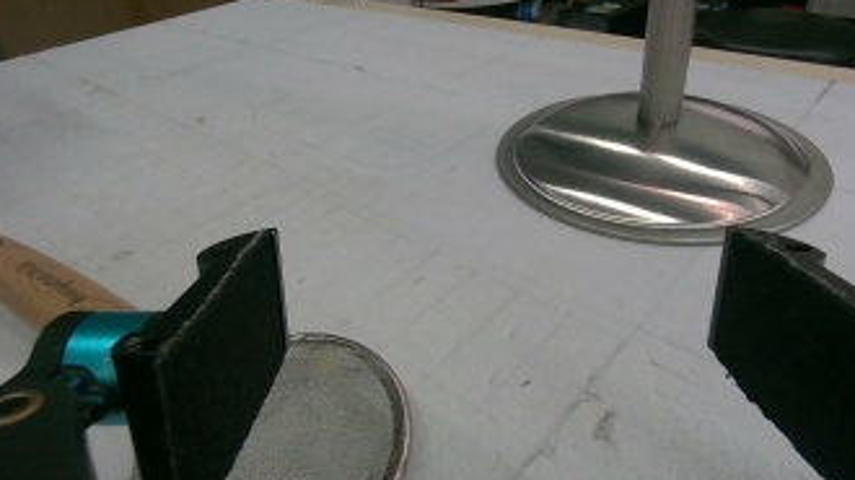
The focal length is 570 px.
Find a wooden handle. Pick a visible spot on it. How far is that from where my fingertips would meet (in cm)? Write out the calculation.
Where the fingertips would meet: at (484, 270), depth ≈ 11.2 cm
Wooden handle: at (37, 286), depth ≈ 18.7 cm
Ahead = object depth - fingertip depth = 18.7 - 11.2 = 7.5 cm
Right of the fingertips ≈ -14.3 cm
Down from the fingertips ≈ 1.0 cm
Total distance = √(ahead² + right² + down²) = √(7.5² + (-14.3)² + 1.0²) = 16.2 cm
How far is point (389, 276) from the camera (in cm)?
21.0
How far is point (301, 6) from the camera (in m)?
0.60
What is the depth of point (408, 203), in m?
0.25
